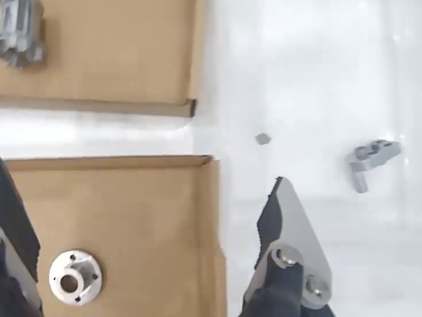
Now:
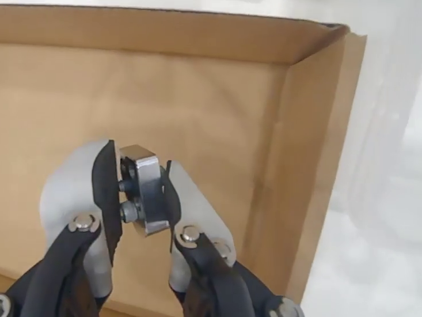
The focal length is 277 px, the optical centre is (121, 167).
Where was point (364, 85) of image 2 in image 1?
[246, 172]
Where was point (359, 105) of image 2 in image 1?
[247, 185]
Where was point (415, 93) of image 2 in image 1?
[279, 172]
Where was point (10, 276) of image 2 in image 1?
out of view
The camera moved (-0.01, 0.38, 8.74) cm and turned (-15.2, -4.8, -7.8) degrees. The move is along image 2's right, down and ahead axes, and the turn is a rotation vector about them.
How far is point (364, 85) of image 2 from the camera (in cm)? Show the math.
In image 1: (246, 172)
Lens distortion: too large to triangulate
Depth by eye ≈ 15.2 cm
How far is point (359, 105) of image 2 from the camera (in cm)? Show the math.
In image 1: (247, 185)
Lens distortion: too large to triangulate
Depth by eye ≈ 15.4 cm
